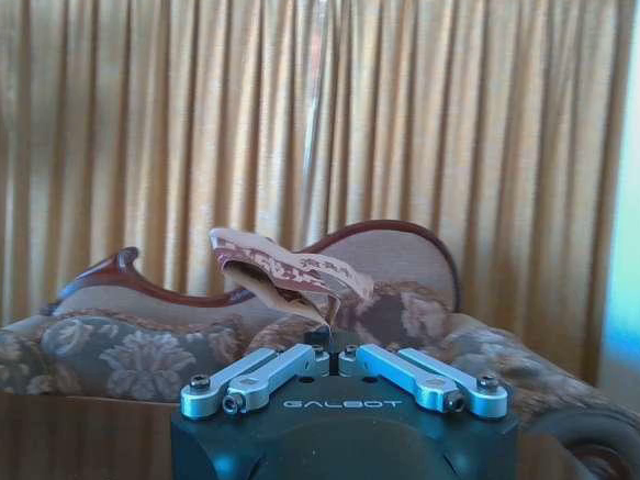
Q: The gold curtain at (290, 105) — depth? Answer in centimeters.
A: 223.2 cm
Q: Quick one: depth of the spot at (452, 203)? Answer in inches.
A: 91.3 in
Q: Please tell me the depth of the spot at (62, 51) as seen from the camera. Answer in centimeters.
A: 218.4 cm
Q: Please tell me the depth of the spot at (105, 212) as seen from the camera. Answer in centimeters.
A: 226.0 cm
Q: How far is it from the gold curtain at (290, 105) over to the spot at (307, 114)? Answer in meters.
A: 0.102 m
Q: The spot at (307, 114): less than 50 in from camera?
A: No
